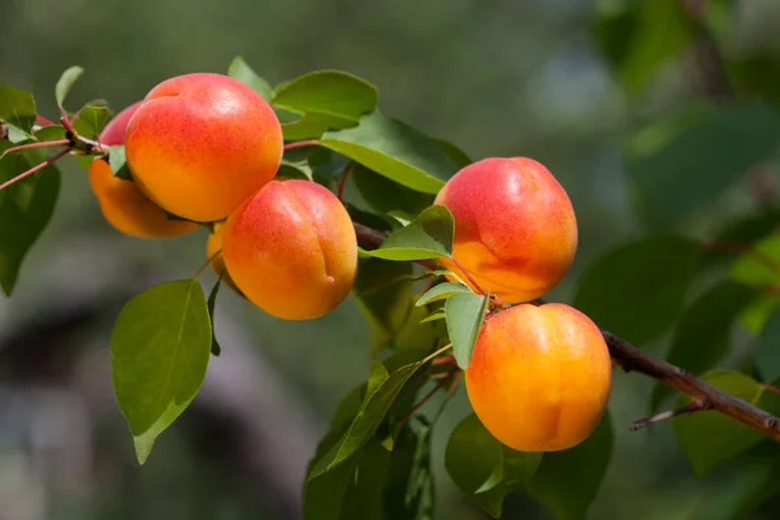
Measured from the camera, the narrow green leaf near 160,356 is 45 cm away.
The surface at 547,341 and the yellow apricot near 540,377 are 1 cm apart.
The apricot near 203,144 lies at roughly 42 cm from the camera.
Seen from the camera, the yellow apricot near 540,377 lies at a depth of 40 cm.
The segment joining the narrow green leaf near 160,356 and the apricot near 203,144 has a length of 7 cm.
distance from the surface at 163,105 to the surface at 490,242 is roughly 11 cm
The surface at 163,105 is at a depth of 43 cm.
